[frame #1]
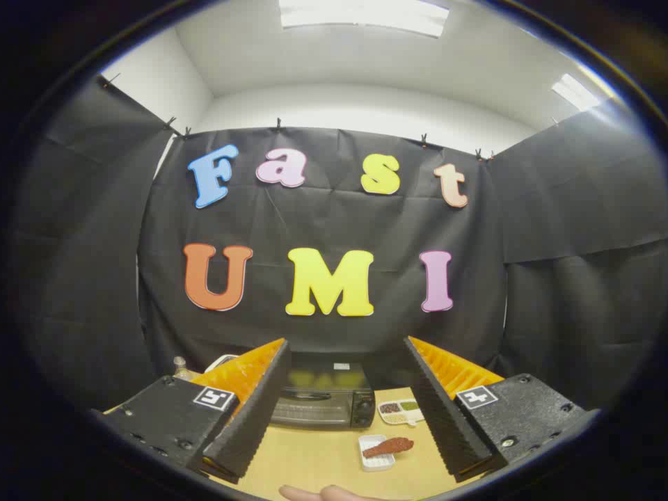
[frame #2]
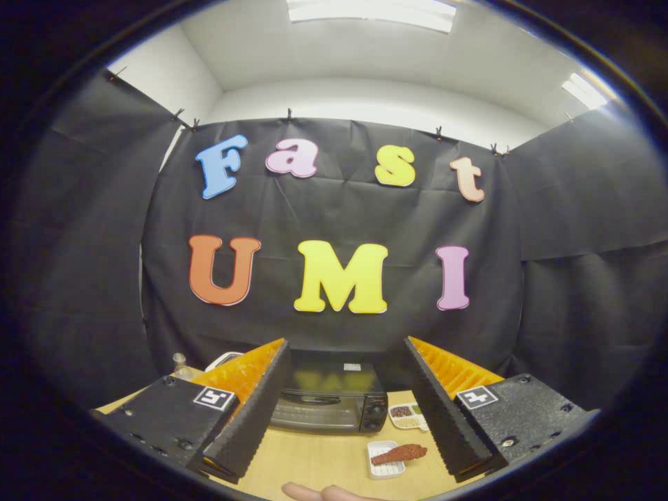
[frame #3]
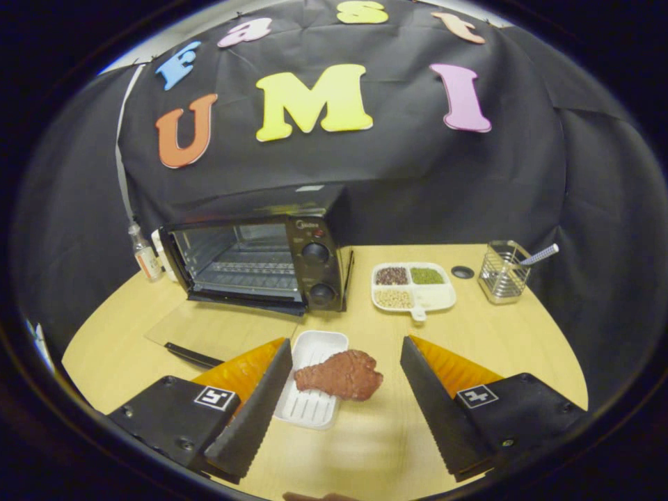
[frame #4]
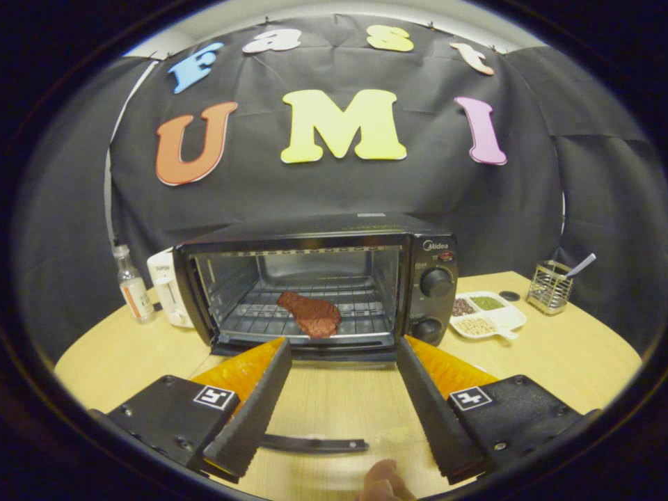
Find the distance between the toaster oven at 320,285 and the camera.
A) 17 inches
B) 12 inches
A) 17 inches
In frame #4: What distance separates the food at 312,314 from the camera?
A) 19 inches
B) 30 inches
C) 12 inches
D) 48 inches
C) 12 inches
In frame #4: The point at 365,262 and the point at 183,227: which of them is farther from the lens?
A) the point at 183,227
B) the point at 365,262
A) the point at 183,227
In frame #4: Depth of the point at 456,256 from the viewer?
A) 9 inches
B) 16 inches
A) 9 inches
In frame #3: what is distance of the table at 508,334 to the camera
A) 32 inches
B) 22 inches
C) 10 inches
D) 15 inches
C) 10 inches
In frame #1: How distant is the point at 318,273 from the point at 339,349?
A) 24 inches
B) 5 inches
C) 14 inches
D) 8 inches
C) 14 inches
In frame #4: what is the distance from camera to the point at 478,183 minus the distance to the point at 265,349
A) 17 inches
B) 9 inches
A) 17 inches
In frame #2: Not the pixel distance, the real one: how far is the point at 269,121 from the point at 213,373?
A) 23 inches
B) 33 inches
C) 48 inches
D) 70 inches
C) 48 inches
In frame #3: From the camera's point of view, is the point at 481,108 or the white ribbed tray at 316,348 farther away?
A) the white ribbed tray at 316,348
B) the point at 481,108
B) the point at 481,108
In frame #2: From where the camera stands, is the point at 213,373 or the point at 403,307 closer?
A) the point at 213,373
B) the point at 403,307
A) the point at 213,373
